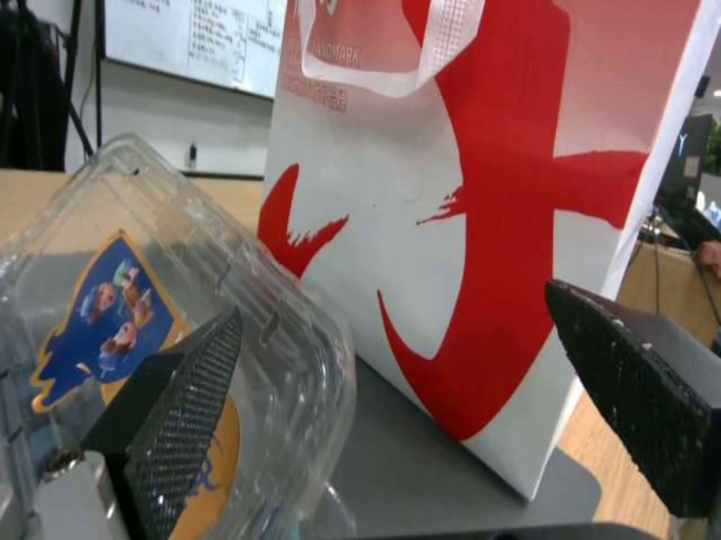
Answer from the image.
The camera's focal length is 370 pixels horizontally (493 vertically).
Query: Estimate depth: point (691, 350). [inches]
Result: 3.1in
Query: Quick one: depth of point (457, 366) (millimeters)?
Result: 235mm
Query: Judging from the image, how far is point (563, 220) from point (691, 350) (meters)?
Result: 0.120m
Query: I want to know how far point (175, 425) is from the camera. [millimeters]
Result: 81mm
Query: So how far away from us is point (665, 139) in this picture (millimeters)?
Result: 184mm
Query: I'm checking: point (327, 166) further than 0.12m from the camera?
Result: yes
